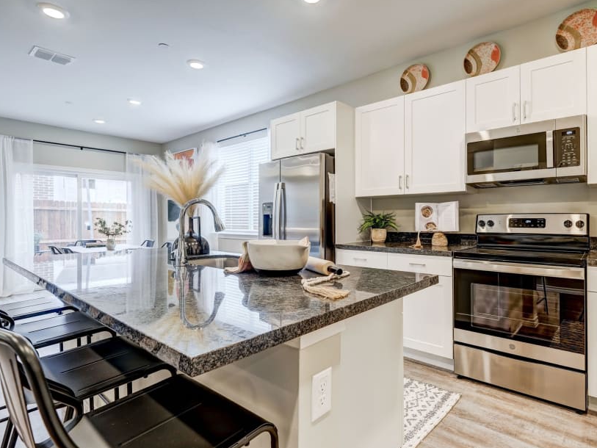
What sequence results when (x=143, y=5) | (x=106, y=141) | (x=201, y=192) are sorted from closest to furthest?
1. (x=201, y=192)
2. (x=143, y=5)
3. (x=106, y=141)

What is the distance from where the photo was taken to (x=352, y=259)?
10.4ft

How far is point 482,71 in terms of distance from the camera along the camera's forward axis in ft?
9.29

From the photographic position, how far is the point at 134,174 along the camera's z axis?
6.57 m

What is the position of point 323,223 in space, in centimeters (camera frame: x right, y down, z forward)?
(24, 0, 327)

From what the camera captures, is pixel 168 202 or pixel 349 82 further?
pixel 168 202

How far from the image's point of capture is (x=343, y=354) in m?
1.16

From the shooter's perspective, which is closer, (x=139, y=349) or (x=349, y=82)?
(x=139, y=349)

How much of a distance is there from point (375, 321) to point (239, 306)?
61 cm

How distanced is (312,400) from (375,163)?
2.72 metres

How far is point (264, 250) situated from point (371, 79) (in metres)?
2.94

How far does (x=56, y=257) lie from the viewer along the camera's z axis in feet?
7.81

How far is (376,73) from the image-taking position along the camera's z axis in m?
3.62

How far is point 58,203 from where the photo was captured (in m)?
5.96

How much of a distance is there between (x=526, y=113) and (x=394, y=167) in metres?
1.09

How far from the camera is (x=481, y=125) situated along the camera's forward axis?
262 centimetres

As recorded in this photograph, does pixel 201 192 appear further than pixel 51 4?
No

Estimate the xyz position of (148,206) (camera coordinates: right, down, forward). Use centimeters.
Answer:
(-269, -31, 665)

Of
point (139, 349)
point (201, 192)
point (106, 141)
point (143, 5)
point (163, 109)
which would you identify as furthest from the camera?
point (106, 141)

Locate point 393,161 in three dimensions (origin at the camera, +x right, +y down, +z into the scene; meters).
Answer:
(0.88, -0.56, 3.18)

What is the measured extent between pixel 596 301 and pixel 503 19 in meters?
2.12

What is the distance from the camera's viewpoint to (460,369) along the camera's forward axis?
2431 mm

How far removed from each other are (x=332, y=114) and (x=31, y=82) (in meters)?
3.29
